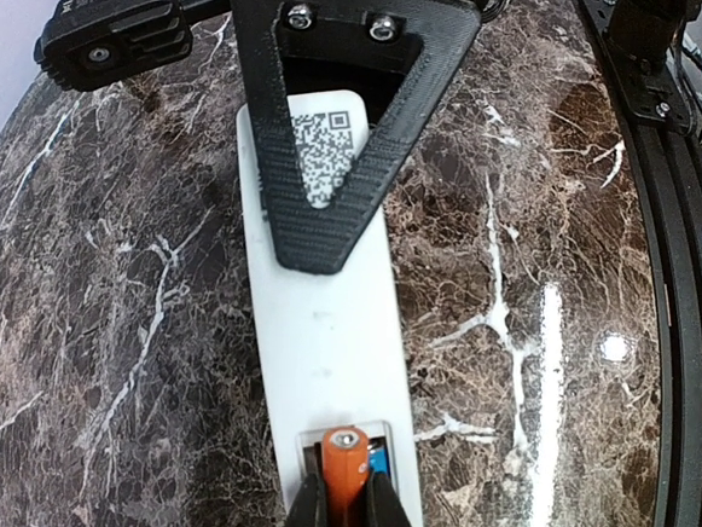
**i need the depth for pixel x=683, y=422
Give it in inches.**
Around 7.3 in.

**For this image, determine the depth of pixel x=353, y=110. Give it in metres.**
About 0.104 m.

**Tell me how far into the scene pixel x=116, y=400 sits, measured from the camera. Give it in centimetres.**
Approximately 23.6 cm.

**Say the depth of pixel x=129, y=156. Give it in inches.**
It's roughly 12.8 in from the lens.

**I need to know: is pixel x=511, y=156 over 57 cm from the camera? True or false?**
False

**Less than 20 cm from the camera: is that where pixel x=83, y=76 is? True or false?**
True

